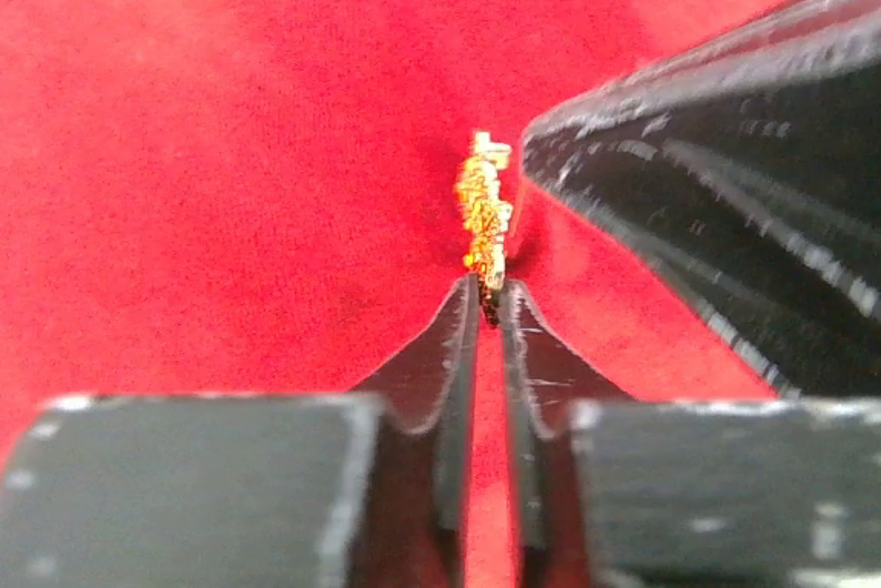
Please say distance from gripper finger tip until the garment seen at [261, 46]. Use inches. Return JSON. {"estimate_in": 3.5}
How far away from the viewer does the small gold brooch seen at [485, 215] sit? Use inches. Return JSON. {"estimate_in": 5.7}
